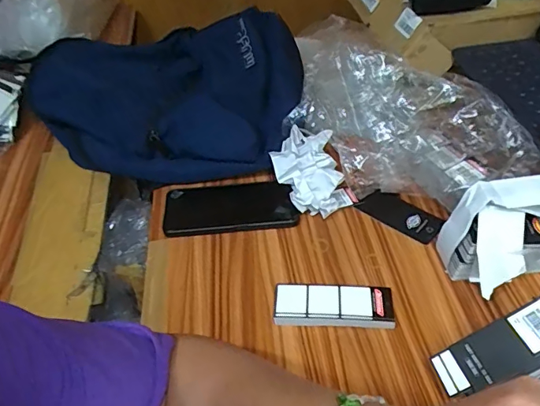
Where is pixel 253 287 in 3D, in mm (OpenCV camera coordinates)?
(-19, 95, 508)

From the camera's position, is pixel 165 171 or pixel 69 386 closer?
pixel 69 386

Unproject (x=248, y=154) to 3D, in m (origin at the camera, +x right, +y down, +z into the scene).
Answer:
(-0.029, -0.067, 0.622)

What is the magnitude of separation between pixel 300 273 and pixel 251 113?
10.31 inches

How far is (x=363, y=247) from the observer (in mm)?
536

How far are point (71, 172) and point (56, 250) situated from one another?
5.92 inches

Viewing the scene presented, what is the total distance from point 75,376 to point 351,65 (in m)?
0.444

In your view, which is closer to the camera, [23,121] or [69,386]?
[69,386]

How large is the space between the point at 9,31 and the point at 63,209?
1.409 ft

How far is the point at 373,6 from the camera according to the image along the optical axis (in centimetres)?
76.1

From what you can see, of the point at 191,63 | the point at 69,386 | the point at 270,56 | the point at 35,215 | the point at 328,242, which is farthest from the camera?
the point at 191,63

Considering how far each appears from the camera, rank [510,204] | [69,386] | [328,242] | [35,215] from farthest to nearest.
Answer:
[35,215] > [328,242] > [510,204] > [69,386]

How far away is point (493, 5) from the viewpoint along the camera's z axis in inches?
25.37

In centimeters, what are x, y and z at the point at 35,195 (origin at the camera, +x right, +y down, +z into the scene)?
(-33.2, -1.1, 63.4)

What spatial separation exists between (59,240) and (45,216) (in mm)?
60

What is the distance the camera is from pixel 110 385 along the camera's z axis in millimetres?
287

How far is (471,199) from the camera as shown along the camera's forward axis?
467 millimetres

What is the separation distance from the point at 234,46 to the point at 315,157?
0.827 feet

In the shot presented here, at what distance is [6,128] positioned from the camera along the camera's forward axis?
70.2cm

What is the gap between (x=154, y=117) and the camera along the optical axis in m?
0.618

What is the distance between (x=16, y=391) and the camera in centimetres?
22.7

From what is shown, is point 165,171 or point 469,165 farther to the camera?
point 165,171

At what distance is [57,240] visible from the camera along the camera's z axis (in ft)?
1.851
